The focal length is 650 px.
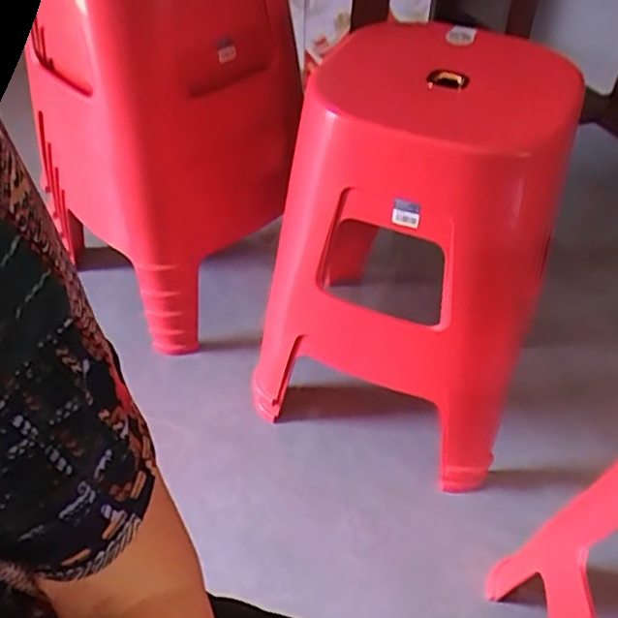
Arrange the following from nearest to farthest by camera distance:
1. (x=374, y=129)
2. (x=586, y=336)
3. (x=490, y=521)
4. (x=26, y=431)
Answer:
(x=26, y=431) → (x=374, y=129) → (x=490, y=521) → (x=586, y=336)

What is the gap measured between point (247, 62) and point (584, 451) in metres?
0.780

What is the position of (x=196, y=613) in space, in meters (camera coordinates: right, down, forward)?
(-0.050, 0.135, 0.289)

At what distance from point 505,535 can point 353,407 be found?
0.952 ft

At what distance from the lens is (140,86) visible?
82.9 centimetres

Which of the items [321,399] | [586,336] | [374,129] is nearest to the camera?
[374,129]

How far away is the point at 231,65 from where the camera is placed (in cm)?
86.3

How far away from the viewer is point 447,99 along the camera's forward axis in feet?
2.437

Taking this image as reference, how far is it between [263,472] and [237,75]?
0.546 meters

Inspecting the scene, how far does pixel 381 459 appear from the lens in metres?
0.953

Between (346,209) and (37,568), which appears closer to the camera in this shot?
(37,568)

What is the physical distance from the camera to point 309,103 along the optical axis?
0.710m

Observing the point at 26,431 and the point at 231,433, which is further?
the point at 231,433

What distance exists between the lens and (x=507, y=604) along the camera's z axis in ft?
2.684

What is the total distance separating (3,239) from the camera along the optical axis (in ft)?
0.719

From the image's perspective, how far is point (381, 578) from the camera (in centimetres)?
86.3

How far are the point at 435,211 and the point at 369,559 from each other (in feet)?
1.599

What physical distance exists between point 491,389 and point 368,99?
41.9cm

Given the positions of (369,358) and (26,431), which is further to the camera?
(369,358)

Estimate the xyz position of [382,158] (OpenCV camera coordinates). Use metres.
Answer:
(0.074, -0.152, 0.659)

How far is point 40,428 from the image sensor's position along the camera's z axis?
0.243 m

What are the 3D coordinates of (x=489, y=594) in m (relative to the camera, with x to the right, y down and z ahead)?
(0.226, 0.356, 0.816)

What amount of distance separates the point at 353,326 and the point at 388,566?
1.086 ft
